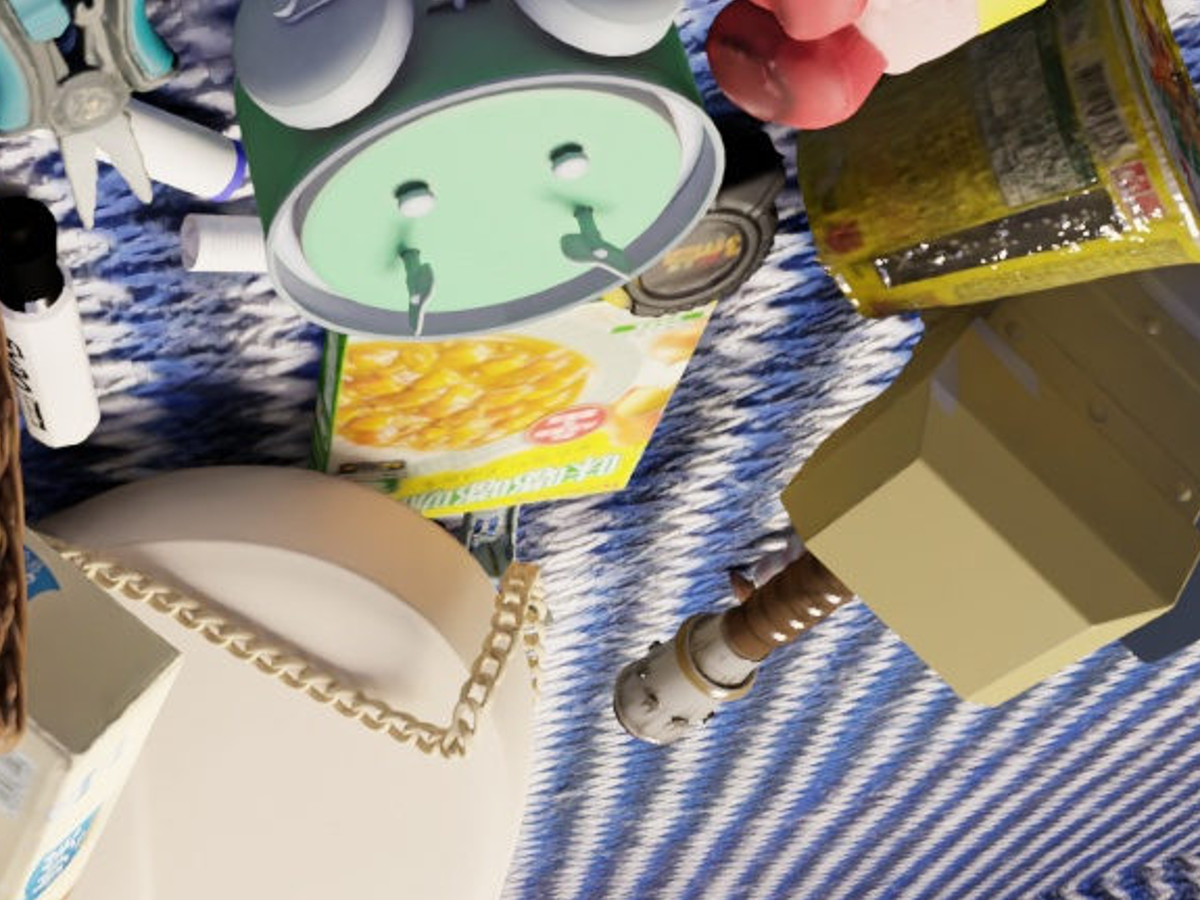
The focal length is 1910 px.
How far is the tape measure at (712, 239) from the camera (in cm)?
61.2
